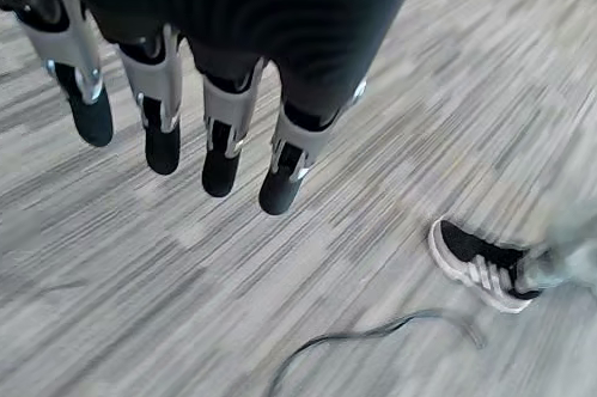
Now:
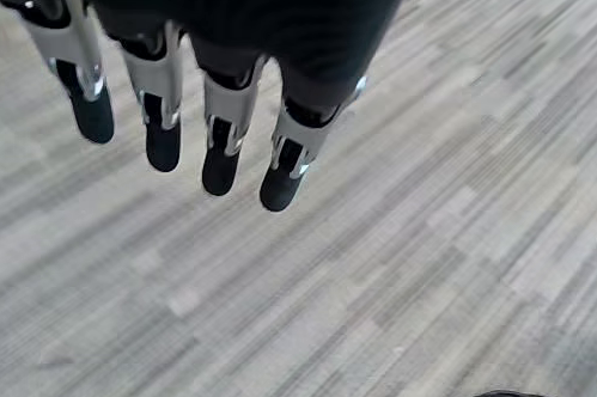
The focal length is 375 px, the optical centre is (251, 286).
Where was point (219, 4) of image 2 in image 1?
on the gripper
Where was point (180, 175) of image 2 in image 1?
hidden
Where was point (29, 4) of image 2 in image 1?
on the gripper
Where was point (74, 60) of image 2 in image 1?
on the gripper
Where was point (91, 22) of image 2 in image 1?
on the gripper
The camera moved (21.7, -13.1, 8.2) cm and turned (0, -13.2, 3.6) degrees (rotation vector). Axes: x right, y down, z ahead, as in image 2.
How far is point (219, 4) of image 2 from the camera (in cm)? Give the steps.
Same point in image 1: it moves with the camera, so can't triangulate
Depth by eye ≈ 9.1 cm
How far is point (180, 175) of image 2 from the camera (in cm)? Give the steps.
Same point in image 1: hidden, so can't triangulate
Depth by eye ≈ 74.7 cm
